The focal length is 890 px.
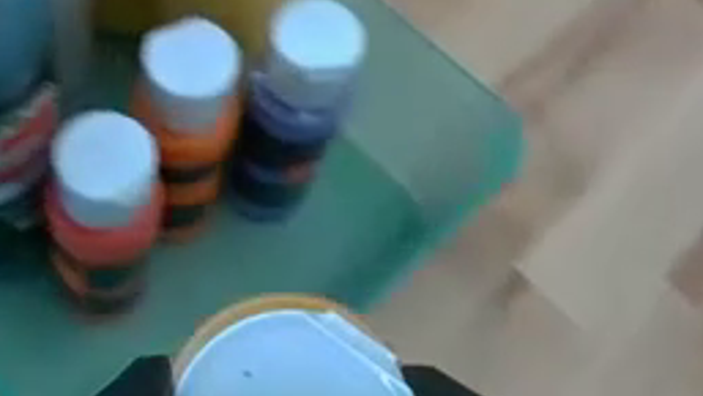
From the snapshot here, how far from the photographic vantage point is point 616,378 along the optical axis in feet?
1.158

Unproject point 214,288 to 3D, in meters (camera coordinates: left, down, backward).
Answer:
(0.051, 0.033, -0.324)

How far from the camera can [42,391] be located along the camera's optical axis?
29.2cm

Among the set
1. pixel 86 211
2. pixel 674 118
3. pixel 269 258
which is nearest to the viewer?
pixel 86 211

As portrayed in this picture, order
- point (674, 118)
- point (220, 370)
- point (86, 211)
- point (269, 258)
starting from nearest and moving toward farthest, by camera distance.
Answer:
point (220, 370) → point (86, 211) → point (269, 258) → point (674, 118)

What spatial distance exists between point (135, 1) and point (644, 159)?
0.729 ft

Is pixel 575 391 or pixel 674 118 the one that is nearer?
pixel 575 391

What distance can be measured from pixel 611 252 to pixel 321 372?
30.1cm

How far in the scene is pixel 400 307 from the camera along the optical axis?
0.342 metres

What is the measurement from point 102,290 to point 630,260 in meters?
0.214

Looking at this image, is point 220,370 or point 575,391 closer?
point 220,370

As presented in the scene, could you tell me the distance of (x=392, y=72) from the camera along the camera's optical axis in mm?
375

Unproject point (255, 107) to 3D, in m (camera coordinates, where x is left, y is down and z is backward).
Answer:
(0.031, -0.028, -0.277)

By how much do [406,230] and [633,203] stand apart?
0.100 meters

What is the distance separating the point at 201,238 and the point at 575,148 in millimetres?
165

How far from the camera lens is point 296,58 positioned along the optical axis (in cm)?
25.6

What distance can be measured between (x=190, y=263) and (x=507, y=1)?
194mm

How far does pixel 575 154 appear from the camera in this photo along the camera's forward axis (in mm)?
392

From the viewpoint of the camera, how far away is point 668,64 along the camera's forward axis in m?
0.425

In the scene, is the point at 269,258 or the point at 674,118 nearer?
the point at 269,258

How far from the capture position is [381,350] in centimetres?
9.9

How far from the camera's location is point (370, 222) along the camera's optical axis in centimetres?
35.4

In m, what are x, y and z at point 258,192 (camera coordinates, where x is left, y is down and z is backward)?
(0.034, -0.002, -0.318)
